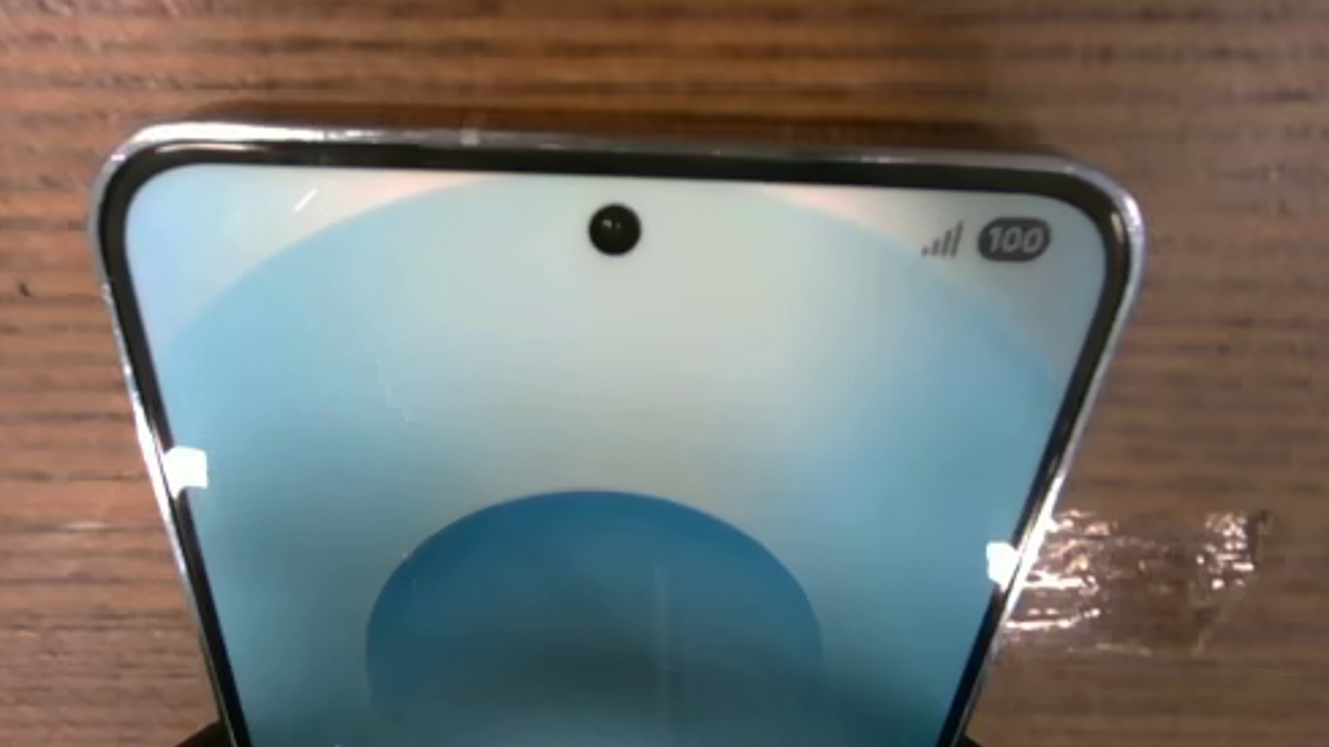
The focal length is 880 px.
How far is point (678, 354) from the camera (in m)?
0.06
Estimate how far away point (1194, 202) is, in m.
0.07
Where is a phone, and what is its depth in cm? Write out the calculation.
Position in the image: (610, 414)
Edges: (172, 532), (1025, 562)
Size in the image = √((1025 - 172)² + (562 - 532)²) = 854 px
Actual size ≈ 7.0 cm
Distance = focal length × actual size / size in the image = 880 × 7.0 / 854 = 7.2 cm
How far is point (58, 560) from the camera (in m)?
0.08
